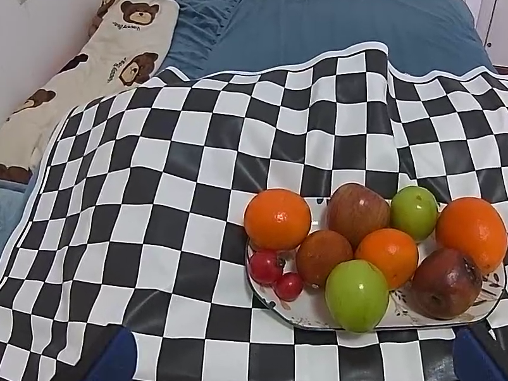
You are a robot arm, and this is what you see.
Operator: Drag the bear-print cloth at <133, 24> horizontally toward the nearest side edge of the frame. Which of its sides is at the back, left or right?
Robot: Right
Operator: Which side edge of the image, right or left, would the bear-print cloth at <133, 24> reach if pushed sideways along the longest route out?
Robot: Right
